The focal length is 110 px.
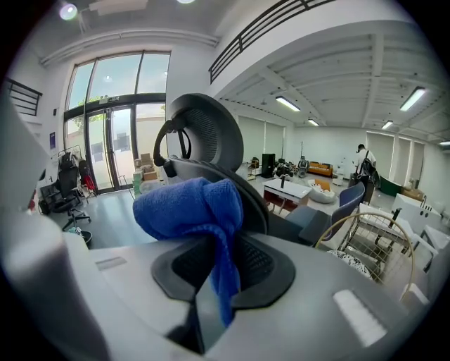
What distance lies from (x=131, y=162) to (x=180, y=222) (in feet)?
12.28

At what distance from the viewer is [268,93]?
2411 mm

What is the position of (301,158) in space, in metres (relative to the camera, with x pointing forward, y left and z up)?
(4.645, -3.710, 1.015)

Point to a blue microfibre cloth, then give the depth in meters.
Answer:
[189, 205], 0.087 meters

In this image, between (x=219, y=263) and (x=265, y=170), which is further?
(x=265, y=170)

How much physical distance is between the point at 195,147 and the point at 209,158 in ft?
0.20

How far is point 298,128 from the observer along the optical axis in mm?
4662

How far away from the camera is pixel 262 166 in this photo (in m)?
4.25

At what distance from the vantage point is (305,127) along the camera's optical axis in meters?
4.37

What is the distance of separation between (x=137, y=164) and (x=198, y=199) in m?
3.12

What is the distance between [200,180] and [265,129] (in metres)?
4.98

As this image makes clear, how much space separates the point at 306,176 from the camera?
4.11m

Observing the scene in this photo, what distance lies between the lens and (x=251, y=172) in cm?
403.9

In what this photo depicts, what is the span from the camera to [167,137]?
2670mm

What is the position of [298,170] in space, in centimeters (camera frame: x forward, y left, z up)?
(447.4, -337.5, 39.3)

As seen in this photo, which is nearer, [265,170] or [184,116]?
[184,116]

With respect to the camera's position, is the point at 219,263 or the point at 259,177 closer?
the point at 219,263

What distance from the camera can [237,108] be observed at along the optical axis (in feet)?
10.90
